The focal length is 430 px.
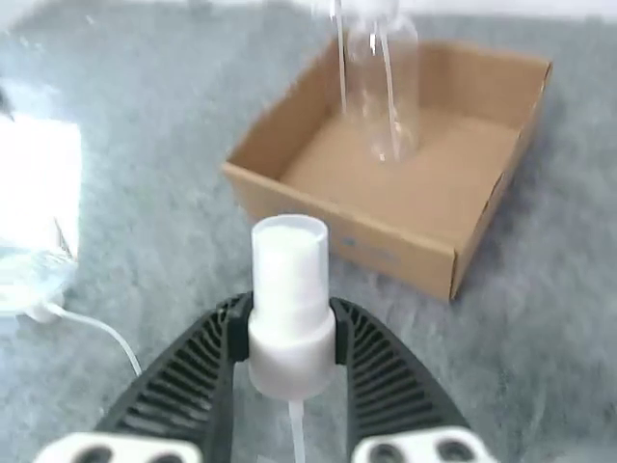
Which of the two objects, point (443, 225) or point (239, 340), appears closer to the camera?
point (239, 340)

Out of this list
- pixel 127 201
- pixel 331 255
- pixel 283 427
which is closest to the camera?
pixel 283 427

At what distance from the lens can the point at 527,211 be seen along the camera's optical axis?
0.29 metres

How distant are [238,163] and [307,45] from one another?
21.8 centimetres

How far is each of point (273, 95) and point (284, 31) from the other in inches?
4.20

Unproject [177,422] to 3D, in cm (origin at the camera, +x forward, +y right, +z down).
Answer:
(8.1, -2.6, 3.6)

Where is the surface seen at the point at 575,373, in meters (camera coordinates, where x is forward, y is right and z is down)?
(0.229, 0.135, 0.074)

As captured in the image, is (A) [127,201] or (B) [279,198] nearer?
(B) [279,198]

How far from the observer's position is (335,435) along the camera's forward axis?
9.27 inches

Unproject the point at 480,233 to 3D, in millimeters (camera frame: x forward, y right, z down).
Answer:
(260, 97, 1)

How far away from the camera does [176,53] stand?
500 millimetres

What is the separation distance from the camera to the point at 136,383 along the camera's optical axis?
3.54 inches

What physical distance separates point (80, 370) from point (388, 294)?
209 millimetres

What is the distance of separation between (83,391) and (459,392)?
0.23 m

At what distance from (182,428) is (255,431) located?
18.3cm

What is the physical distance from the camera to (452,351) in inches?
9.78

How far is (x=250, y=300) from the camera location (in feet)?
0.41

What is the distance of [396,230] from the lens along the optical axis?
0.23 meters

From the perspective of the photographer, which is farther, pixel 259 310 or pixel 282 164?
pixel 282 164

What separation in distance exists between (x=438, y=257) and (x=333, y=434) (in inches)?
4.38

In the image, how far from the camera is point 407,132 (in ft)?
1.06

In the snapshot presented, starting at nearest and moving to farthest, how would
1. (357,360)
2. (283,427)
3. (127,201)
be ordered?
(357,360) → (283,427) → (127,201)

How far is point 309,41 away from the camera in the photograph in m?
0.46
